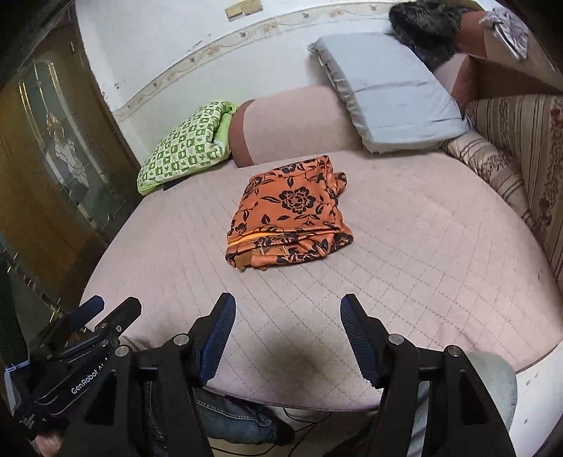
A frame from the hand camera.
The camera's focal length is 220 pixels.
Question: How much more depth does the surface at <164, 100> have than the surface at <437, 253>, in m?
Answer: 0.625 metres.

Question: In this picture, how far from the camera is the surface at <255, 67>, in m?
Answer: 0.789 metres.

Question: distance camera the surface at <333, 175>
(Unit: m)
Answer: 0.471 metres.

